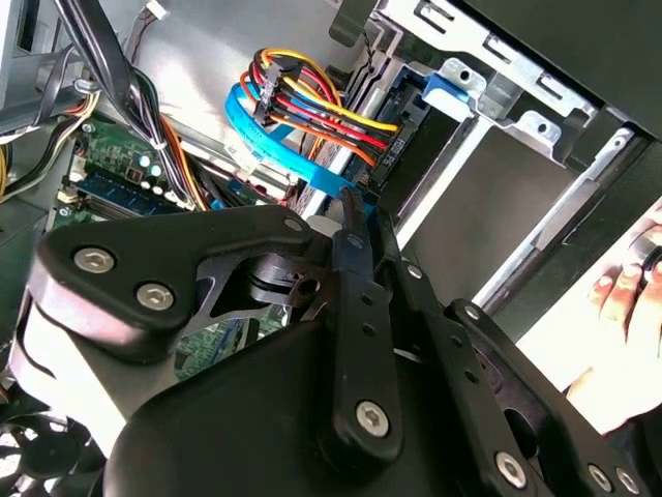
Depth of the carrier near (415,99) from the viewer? Around 14.9 cm.
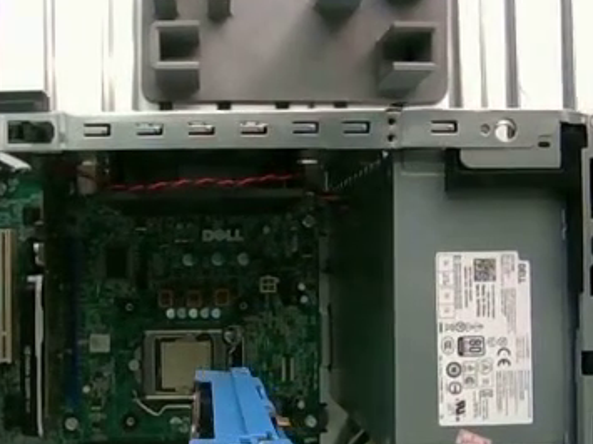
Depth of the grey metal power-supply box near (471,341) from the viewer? Around 30.6 cm.
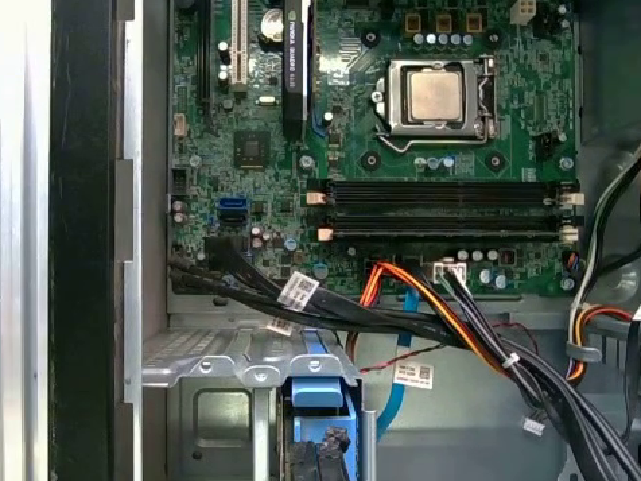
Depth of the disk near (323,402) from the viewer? Around 17.2 cm.
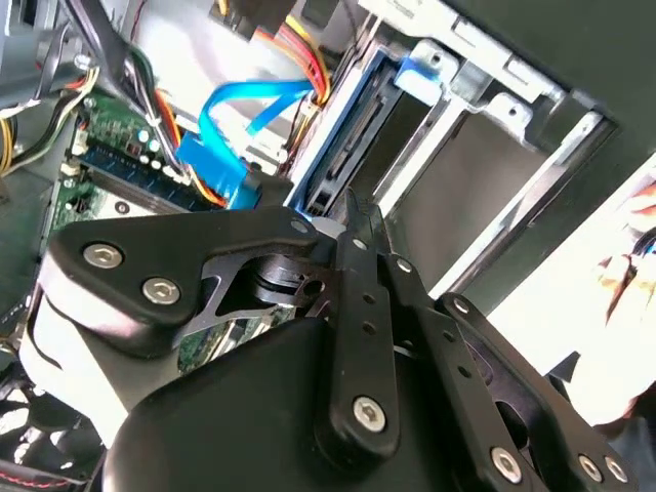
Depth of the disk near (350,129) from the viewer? Around 16.5 cm.
